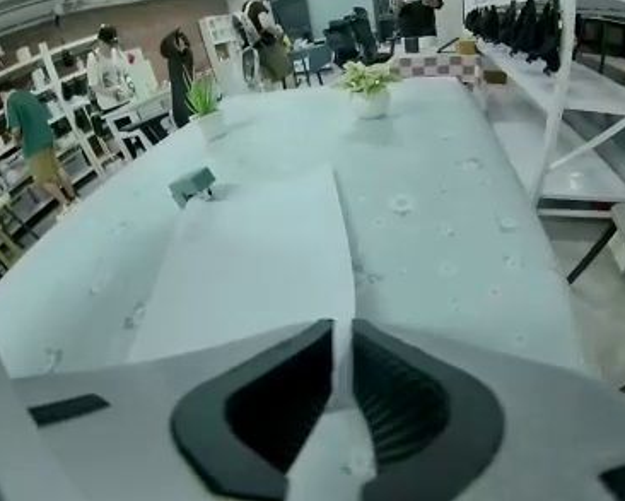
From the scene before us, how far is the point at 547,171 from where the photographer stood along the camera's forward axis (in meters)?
0.76

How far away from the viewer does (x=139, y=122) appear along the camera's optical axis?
1068 millimetres

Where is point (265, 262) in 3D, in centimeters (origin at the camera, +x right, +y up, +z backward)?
(-3.0, -0.8, -16.4)

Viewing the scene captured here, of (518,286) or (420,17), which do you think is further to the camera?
(420,17)

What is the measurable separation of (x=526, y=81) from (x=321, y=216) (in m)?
1.37

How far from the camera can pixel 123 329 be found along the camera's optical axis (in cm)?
17.5

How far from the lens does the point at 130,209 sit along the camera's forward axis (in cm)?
30.8

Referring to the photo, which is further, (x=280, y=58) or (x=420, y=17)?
(x=280, y=58)

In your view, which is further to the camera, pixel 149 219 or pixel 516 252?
pixel 149 219

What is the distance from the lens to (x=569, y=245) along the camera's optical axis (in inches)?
34.14

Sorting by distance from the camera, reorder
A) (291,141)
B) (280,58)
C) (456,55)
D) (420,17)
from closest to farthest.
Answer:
(291,141) < (456,55) < (420,17) < (280,58)

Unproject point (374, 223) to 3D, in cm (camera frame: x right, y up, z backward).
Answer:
(4.6, 2.0, -18.7)

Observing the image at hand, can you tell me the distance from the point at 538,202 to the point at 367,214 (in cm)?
124.2

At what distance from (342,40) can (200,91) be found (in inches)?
157.95

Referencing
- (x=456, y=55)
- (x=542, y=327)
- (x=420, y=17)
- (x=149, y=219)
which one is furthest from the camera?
(x=420, y=17)

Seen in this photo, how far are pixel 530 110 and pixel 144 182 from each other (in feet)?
9.35

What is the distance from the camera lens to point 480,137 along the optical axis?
23.5cm

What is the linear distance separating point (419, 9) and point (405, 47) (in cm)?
89.6

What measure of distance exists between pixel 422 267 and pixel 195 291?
0.475ft

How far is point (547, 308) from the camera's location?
0.11 m

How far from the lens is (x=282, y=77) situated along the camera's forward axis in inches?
111.19

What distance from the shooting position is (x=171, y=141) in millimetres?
494

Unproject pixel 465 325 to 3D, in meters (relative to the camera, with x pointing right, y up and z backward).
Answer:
(0.077, -0.042, -0.121)
